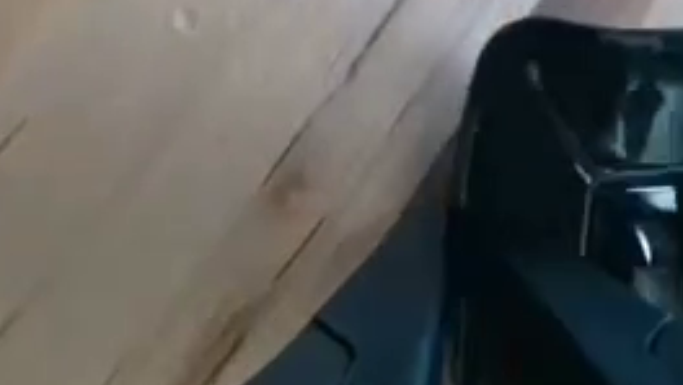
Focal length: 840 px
(1) How far does pixel (632, 3) lie from the point of view of this shot? Measure in cm. Round it. Number only.
Solution: 12
(2) Can you tell how far pixel (588, 239) is from the camera? Measure in cm. Round it. Number only.
Solution: 11
(3) What depth does the camera see pixel (24, 166) at? Measure in cm. Round it. Number only.
Solution: 10
(4) How far does pixel (24, 166) sit from pixel (179, 223)? Measure in cm. Round it. Number only.
Solution: 2
(5) Can you estimate how far pixel (329, 138) is from pixel (534, 184)? Measure in cm. Round it. Number only.
Solution: 3
(6) Work out how far pixel (329, 138) is from the camera's viewpoint. Measure in cm. Round it. Number only.
Solution: 11
(7) Find the distance between pixel (179, 223) and the camera. Measure in cm. Round it. Number only.
Solution: 10
